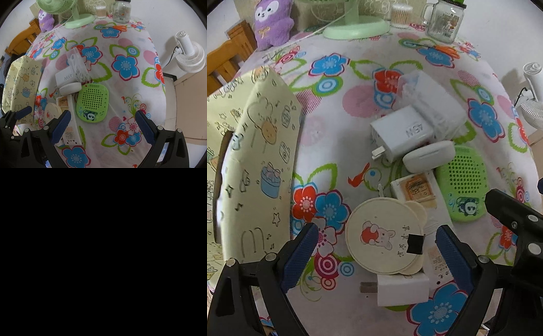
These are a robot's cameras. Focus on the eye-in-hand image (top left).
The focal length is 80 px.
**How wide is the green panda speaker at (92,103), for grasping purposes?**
Around 0.075 m.

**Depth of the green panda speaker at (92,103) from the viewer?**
Around 0.177 m.

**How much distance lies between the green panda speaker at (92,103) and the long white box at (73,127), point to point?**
Around 0.070 m.

